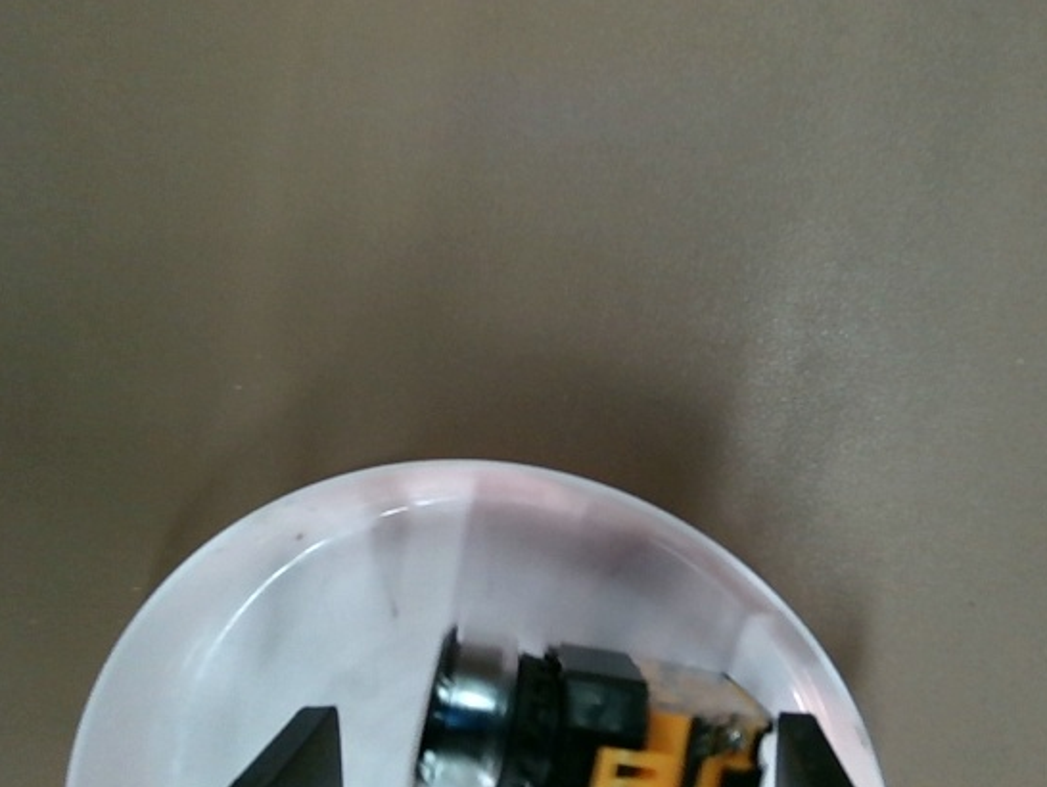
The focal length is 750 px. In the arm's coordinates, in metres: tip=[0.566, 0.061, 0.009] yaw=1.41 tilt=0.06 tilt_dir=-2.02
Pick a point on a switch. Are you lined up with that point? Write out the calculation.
Switch: pixel (601, 747)
Spot straight below the gripper: (565, 730)
Gap right in the image: about 0.010 m
Gap up in the image: about 0.007 m, after correcting for the viewing angle (in raw pixels, the point is below the landing spot)
Image right, in the arm's axes = (cos(yaw), sin(yaw)) = (cos(1.41), sin(1.41)) = (0.160, 0.987)
Image up, in the arm's axes = (-sin(yaw), cos(yaw)) = (-0.987, 0.160)
Move = gap right * image right + gap up * image up = 0.010 * (0.160, 0.987) + 0.007 * (-0.987, 0.160) = (-0.005, 0.011) m
New position = tip + move = (0.566, 0.061) + (-0.005, 0.011) = (0.561, 0.072) m
Distance to move = sqrt((-0.005)^2 + 0.011^2) = 0.012 m
Lined up (within 0.02 m)? 0.012 < 0.02, so yes
